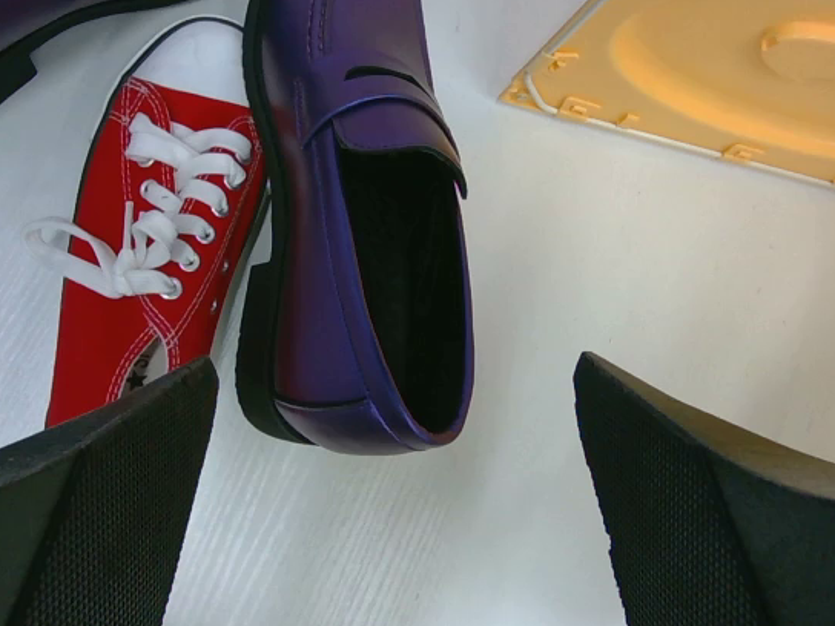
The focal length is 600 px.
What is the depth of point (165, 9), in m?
0.333
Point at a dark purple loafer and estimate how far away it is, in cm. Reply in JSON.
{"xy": [355, 347], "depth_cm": 22.8}
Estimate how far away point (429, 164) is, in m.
0.267
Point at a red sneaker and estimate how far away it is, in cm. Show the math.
Position in the image: (175, 174)
Edge pixels: (24, 233), (259, 206)
Span in the image = √((259 - 24)² + (233 - 206)²) = 237 px
Physical span ≈ 10.8 cm
Distance from the camera = focal length · physical span / span in the image = 600 · 10.8 / 237 = 27.3 cm
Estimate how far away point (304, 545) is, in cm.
31.8
